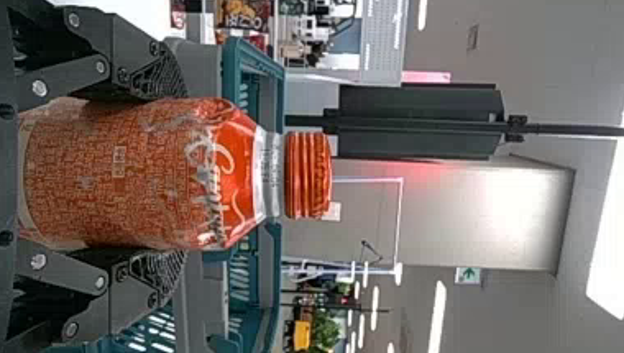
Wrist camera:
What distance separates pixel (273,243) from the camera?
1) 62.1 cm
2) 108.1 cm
1)
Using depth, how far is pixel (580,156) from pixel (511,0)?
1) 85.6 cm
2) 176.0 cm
2)
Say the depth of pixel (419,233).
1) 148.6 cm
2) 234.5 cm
2)
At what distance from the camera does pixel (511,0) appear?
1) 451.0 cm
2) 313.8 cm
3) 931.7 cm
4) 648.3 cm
2)
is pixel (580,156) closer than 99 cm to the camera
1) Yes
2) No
2)
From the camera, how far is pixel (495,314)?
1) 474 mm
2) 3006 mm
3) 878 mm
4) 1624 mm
2)
